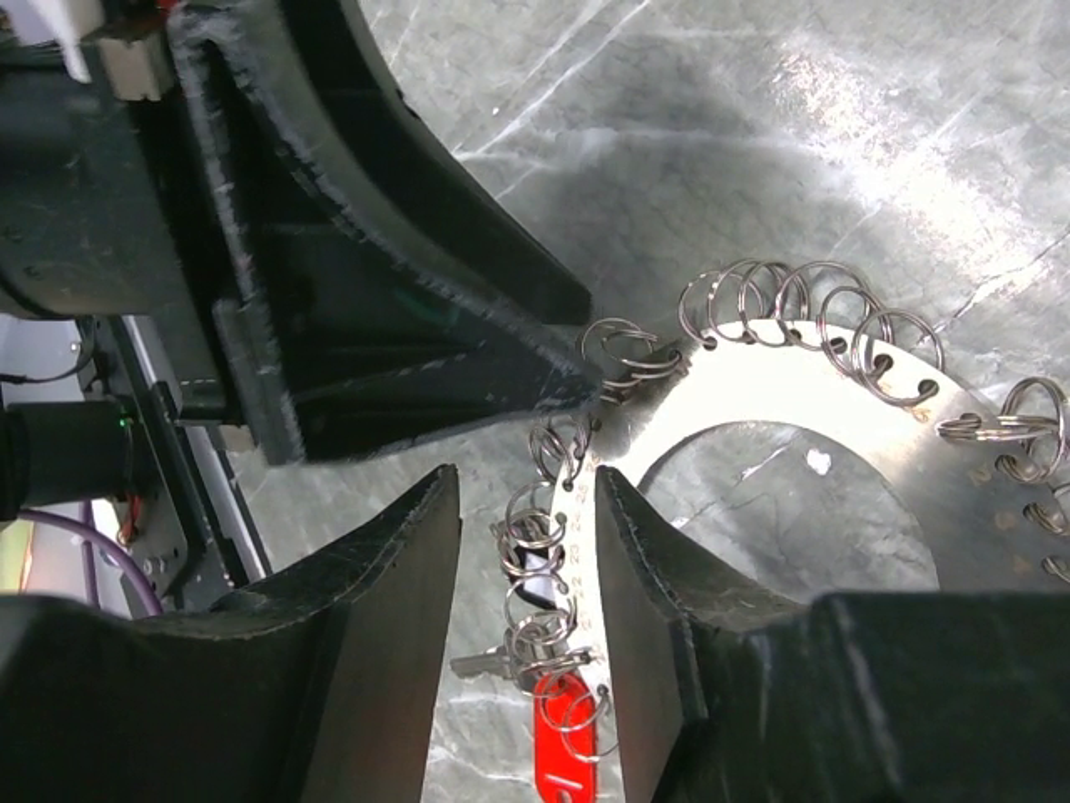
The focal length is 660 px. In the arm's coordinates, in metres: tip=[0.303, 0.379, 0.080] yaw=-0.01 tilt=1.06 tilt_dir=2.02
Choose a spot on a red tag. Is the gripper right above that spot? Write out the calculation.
Red tag: pixel (565, 778)
Spot straight below the gripper: (663, 463)
Gap right in the picture ≈ -0.036 m
Gap up in the picture ≈ -0.107 m
Picture right, in the arm's axes = (cos(yaw), sin(yaw)) = (cos(-0.01), sin(-0.01)) = (1.000, -0.010)
Picture up, in the arm's axes = (-sin(yaw), cos(yaw)) = (0.010, 1.000)
Move = gap right × picture right + gap up × picture up = -0.036 × (1.000, -0.010) + (-0.107) × (0.010, 1.000) = (-0.037, -0.107) m
Goal = tip + move = (0.303, 0.379) + (-0.037, -0.107) = (0.266, 0.272) m
Length of the move = √((-0.037)² + (-0.107)²) = 0.113 m
Lined up (within 0.02 m)? 0.113 ≥ 0.02, so no
